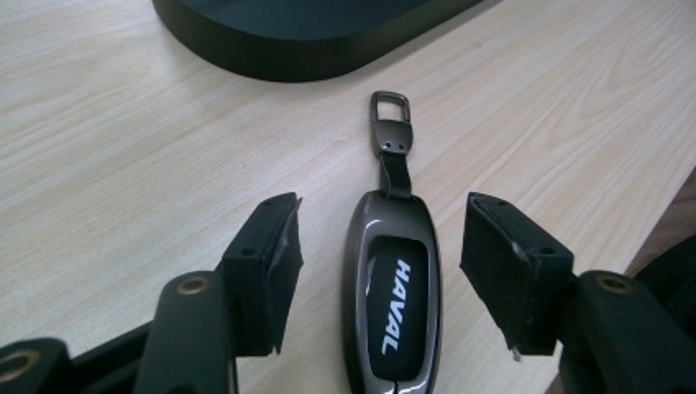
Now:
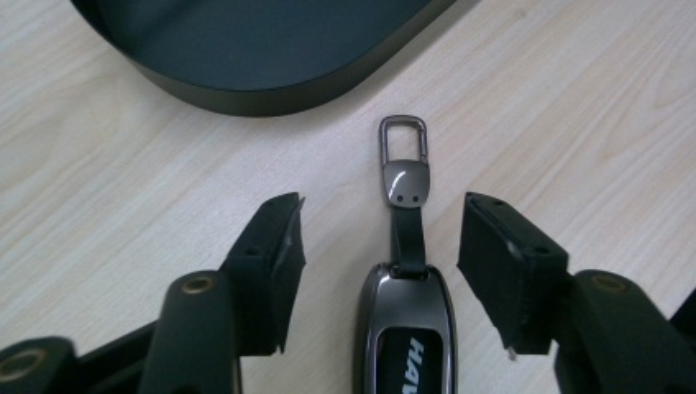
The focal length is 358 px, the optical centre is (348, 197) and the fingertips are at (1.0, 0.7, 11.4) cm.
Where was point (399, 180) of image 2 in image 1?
[387, 133]
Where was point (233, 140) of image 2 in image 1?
[247, 95]
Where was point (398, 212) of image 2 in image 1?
[386, 157]
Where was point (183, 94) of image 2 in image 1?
[206, 53]
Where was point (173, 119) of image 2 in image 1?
[197, 73]
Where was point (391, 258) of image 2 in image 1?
[381, 186]
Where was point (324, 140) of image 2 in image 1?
[324, 104]
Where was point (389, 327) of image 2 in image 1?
[379, 235]
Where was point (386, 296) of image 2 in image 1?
[376, 212]
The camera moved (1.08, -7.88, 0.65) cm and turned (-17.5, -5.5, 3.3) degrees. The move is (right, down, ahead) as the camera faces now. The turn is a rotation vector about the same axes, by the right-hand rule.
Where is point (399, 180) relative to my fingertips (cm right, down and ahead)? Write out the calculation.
In image 1: (387, 133)
Lens distortion: small
With the camera's turn undone = (387, 133) rotated by (17.5, 5.5, -3.3) degrees = (421, 4)
Parallax in y = 4 - 180 = -176 px
Pixels from centre = 4 - 197 = -193 px
Depth = (focal length × move down - pixels from centre × move ahead) / parallax = (358 × (-7.88) - (-193) × 0.65) / (-176) = (-2821.04 - (-125.45)) / (-176) = -2695.59 / (-176) = 15.3 cm
Right of the camera = (x - centre x) × depth / focal length = (399 - 348) × 15.3 / 358 = 2.2 cm
Down from the camera = (y - centre y) × depth / focal length = (180 - 197) × 15.3 / 358 = -0.7 cm
From the fingertips = (right, down, depth) - fingertips = (2.2, -0.7, 15.3) - (1.0, 0.7, 11.4) = (1.2, -1.4, 3.9) cm
Between the fingers? no
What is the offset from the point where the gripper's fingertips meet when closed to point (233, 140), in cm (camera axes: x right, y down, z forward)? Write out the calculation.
In image 1: (247, 95)
Lens distortion: small
With the camera's turn undone = (247, 95) rotated by (17.5, 5.5, -3.3) degrees = (262, -28)
Parallax in y = -28 - 140 = -168 px
Pixels from centre = -28 - 197 = -225 px
Depth = (focal length × move down - pixels from centre × move ahead) / parallax = (358 × (-7.88) - (-225) × 0.65) / (-168) = (-2821.04 - (-146.25)) / (-168) = -2674.79 / (-168) = 15.9 cm
Right of the camera = (x - centre x) × depth / focal length = (233 - 348) × 15.9 / 358 = -5.1 cm
Down from the camera = (y - centre y) × depth / focal length = (140 - 197) × 15.9 / 358 = -2.5 cm
From the fingertips = (right, down, depth) - fingertips = (-5.1, -2.5, 15.9) - (1.0, 0.7, 11.4) = (-6.1, -3.2, 4.5) cm
Between the fingers? no
